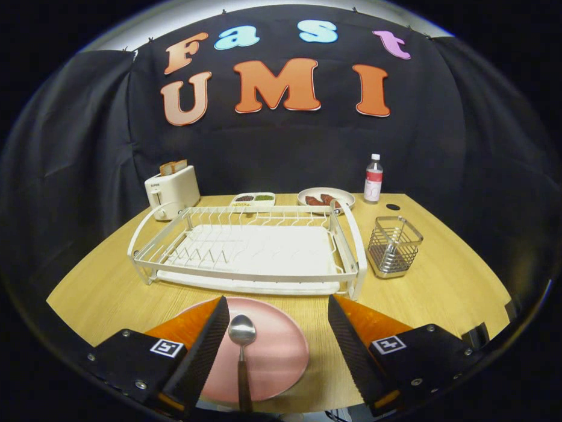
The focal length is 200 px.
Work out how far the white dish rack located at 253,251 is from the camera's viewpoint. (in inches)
About 15.6 in.
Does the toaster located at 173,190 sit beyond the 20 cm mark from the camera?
Yes
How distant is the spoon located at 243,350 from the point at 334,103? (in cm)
85.8 cm or so.
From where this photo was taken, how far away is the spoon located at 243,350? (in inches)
Close to 7.1 in.
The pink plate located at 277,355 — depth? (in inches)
Around 6.9 in.
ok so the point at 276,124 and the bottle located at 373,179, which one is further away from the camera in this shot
The point at 276,124 is the more distant one.
